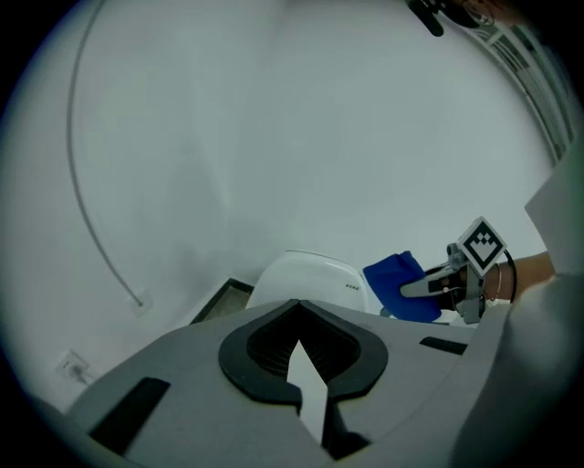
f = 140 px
Distance of the toilet at (307,279) from the lens?
Answer:
approximately 460 millimeters
Less than 50 millimeters between the lens and pixel (225,333)?
Answer:
no
Okay, pixel (372,229) versus pixel (394,177): which one's closer to the camera?
Answer:
pixel (394,177)
Does pixel (356,209) sit beyond the 500 millimeters mark from the camera?
Answer:
yes
